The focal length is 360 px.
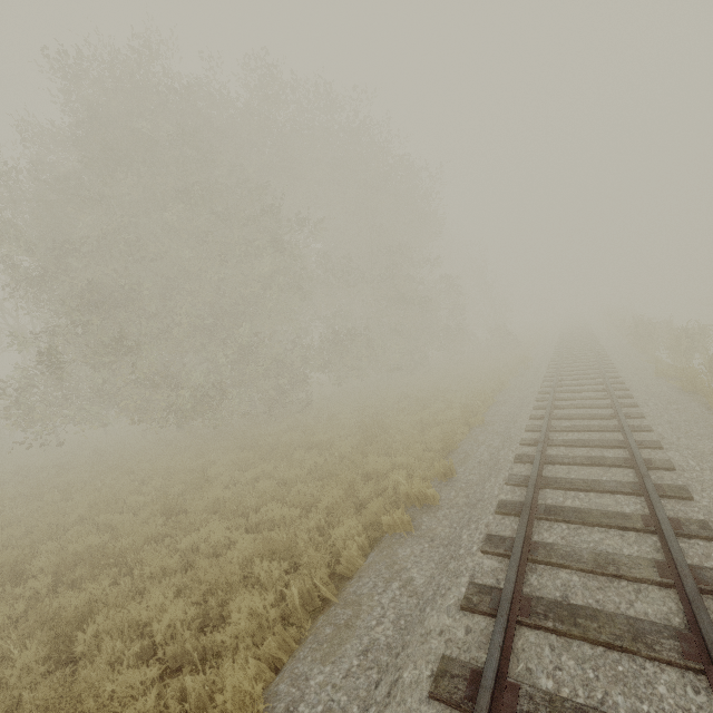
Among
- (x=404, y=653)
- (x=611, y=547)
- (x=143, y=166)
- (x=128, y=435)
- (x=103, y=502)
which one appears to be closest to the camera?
(x=404, y=653)

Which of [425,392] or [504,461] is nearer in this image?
[504,461]

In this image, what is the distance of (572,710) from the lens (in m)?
2.68

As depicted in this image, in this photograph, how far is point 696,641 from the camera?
9.88 ft

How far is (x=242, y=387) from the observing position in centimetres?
1669

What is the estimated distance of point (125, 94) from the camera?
1439 cm

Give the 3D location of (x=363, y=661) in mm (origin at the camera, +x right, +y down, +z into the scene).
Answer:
(73, 3068, 3590)

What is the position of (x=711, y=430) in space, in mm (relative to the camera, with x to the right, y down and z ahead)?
(7500, 1566, 7535)

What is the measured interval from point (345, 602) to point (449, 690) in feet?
5.84

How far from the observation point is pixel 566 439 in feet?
25.6

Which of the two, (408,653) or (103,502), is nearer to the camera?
(408,653)

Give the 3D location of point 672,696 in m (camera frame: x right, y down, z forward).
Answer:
(2.40, 2.59, 2.71)

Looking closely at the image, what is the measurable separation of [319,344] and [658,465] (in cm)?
1625

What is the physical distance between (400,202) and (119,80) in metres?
15.6

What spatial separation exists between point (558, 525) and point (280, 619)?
401 centimetres

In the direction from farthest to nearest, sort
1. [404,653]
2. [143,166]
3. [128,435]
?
[128,435]
[143,166]
[404,653]

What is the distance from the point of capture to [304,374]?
18.2 m

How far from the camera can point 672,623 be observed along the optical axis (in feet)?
10.8

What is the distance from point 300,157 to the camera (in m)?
21.1

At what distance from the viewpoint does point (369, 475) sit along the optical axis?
28.9 ft

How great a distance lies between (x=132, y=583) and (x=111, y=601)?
1.55 metres

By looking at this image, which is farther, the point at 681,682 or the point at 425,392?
the point at 425,392
